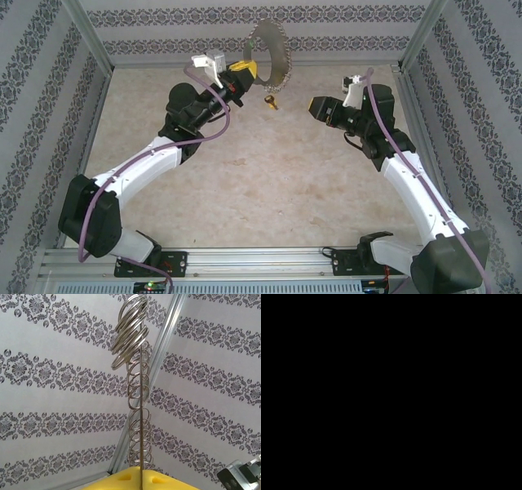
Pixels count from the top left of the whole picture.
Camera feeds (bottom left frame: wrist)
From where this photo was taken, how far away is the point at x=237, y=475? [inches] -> Approx. 10.1 inches.
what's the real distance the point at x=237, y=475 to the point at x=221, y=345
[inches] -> Approx. 20.4 inches.
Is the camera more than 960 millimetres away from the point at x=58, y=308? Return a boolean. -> False
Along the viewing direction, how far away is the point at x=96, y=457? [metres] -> Approx. 0.783 metres.
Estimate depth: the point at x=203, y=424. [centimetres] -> Approx. 69.4 centimetres.
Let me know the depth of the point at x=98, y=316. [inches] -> Approx. 22.3 inches.
